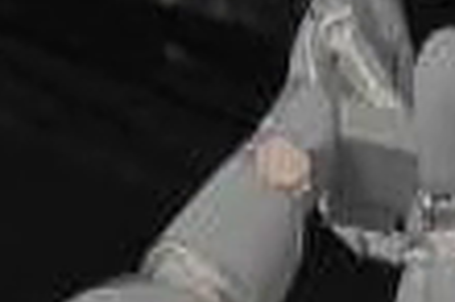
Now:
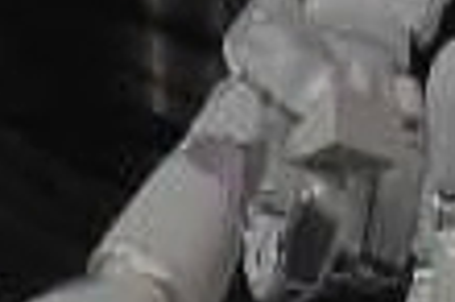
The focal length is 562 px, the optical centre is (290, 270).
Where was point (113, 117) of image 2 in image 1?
[121, 15]
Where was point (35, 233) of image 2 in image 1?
[54, 139]
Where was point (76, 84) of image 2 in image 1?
out of view
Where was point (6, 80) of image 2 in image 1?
out of view
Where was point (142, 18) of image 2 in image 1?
out of view
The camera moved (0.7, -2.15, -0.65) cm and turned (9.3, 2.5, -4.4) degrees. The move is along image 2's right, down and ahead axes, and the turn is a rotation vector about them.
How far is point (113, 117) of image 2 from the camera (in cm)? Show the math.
Match in image 1: (121, 15)
Lens distortion: too large to triangulate
Depth by eye ≈ 141.5 cm
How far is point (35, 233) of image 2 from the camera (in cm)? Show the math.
Match in image 1: (54, 139)
Lens distortion: too large to triangulate
Depth by eye ≈ 124.1 cm
